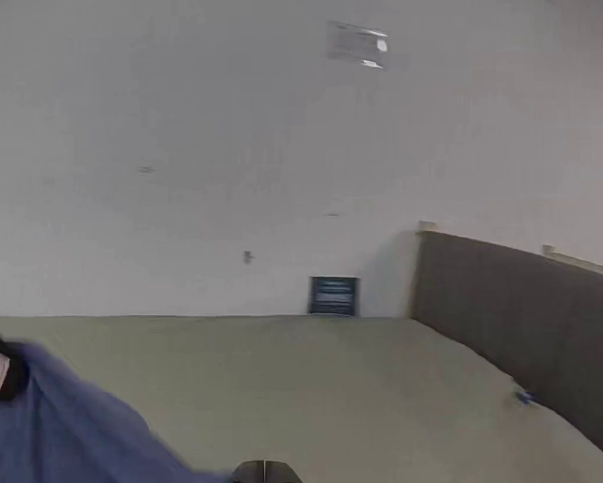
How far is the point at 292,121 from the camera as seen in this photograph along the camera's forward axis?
106.9 cm

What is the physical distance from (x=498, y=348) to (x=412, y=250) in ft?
1.720

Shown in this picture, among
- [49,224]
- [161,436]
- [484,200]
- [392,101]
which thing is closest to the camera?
[161,436]

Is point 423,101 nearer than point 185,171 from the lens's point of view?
No

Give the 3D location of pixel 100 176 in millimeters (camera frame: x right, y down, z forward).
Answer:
(-614, -233, 927)

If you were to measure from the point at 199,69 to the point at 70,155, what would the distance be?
0.489 metres

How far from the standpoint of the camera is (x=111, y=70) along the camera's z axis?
0.900 meters

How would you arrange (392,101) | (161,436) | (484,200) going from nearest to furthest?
(161,436)
(392,101)
(484,200)

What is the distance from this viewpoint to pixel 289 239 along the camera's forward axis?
1.102 metres

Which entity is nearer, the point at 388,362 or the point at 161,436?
the point at 161,436

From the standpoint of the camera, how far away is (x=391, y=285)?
121.9cm

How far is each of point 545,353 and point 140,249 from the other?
1.110 metres

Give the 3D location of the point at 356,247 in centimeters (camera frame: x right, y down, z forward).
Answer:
(19.2, 1.6, 116.6)

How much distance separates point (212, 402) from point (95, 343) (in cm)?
42.4

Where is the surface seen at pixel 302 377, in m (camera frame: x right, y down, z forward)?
(0.005, 0.273, 0.636)

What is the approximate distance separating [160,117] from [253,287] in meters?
0.629

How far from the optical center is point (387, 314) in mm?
1223

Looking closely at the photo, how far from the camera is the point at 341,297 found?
1.171 metres

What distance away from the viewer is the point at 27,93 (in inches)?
32.42

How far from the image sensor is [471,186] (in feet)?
4.175

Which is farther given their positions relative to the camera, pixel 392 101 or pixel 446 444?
pixel 392 101

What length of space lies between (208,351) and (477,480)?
2.044 ft

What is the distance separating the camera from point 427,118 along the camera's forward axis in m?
1.192
